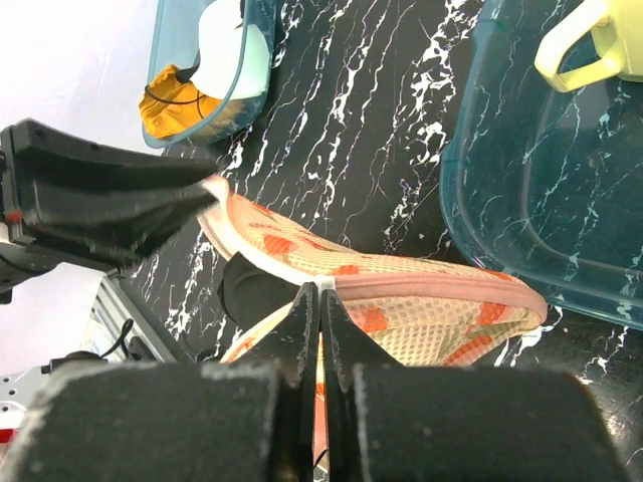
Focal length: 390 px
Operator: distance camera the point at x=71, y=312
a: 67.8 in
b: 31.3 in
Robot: b: 31.3 in
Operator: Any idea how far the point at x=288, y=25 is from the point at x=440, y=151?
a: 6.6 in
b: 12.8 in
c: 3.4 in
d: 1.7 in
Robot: b: 12.8 in
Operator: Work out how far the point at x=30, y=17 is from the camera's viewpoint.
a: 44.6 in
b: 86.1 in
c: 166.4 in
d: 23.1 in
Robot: d: 23.1 in
